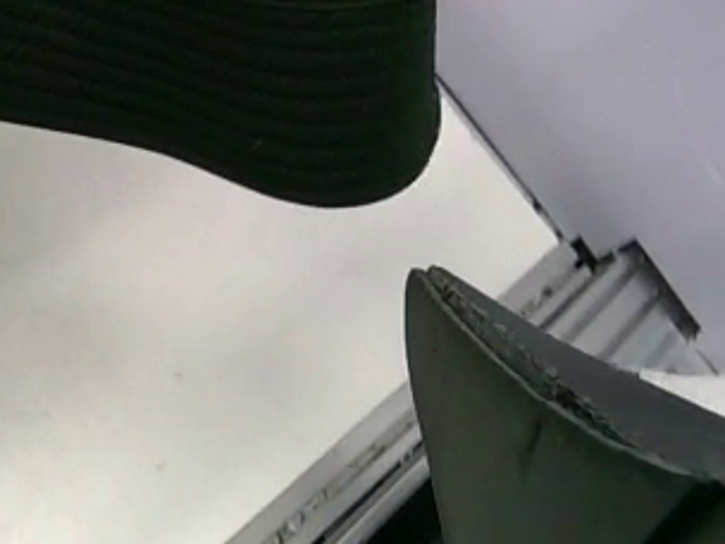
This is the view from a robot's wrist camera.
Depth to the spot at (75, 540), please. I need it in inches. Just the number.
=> 19.6
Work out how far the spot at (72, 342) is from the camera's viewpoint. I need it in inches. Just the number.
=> 21.3
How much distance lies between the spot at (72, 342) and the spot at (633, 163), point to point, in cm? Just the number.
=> 50.7
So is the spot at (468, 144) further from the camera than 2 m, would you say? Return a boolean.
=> false
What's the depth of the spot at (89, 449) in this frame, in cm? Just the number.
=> 52.1
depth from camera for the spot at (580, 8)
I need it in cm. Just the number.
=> 78.7
